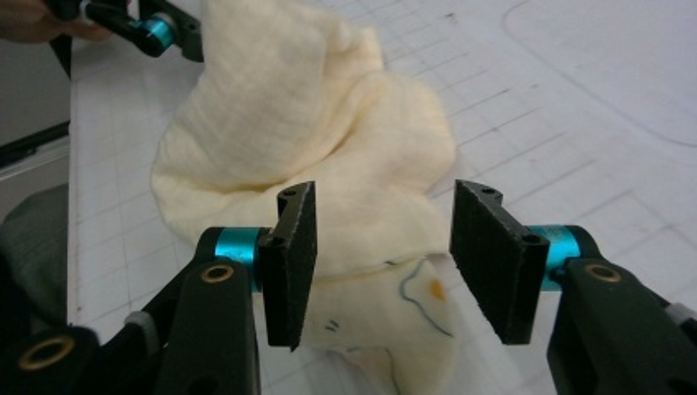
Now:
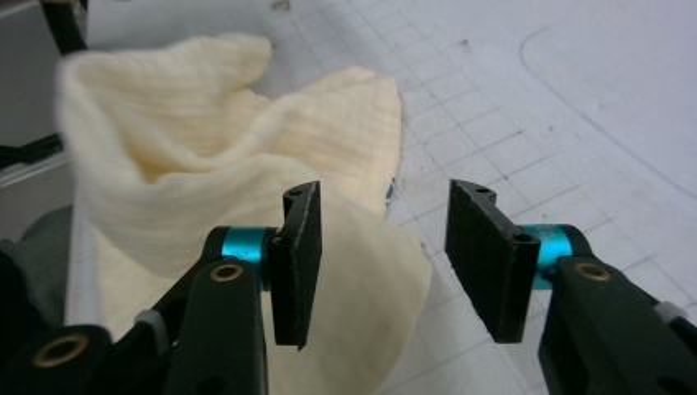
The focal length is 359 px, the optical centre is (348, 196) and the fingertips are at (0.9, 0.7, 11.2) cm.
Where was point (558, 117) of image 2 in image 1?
[540, 77]
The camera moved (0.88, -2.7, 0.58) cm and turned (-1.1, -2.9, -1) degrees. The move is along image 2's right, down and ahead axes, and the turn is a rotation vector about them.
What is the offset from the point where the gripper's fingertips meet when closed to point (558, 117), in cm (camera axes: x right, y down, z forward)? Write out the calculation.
In image 1: (540, 77)
Lens distortion: small
Without the rotation = (540, 77) rotated by (1.1, 2.9, 1) degrees = (568, 69)
Shift in y = 69 - 117 = -48 px
Pixels from centre = 69 - 196 = -127 px
Depth = (focal length * move down - pixels from centre * move ahead) / shift = (359 * (-2.7) - (-127) * 0.58) / (-48) = (-969.3 - (-73.66)) / (-48) = -895.64 / (-48) = 18.7 cm
Right of the camera = (x - centre x) * depth / focal length = (558 - 348) * 18.7 / 359 = 10.9 cm
Down from the camera = (y - centre y) * depth / focal length = (117 - 196) * 18.7 / 359 = -4.1 cm
Offset = (right, down, depth) - fingertips = (10.9, -4.1, 18.7) - (0.9, 0.7, 11.2) = (10.0, -4.8, 7.5) cm
If I closed now, would that point be between the fingertips? no
